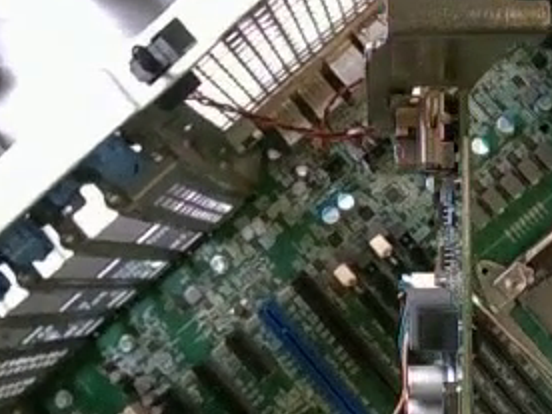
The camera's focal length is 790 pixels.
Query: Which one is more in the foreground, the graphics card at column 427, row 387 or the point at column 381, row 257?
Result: That would be the graphics card at column 427, row 387.
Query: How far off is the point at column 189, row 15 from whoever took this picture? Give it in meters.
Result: It's 0.229 meters away.
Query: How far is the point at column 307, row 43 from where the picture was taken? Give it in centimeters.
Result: That's 32.0 centimeters.
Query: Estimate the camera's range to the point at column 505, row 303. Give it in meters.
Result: 0.344 meters from the camera.
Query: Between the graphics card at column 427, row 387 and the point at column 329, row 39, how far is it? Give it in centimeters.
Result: About 21.8 centimeters.
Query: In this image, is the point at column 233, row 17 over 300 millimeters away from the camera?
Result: No.
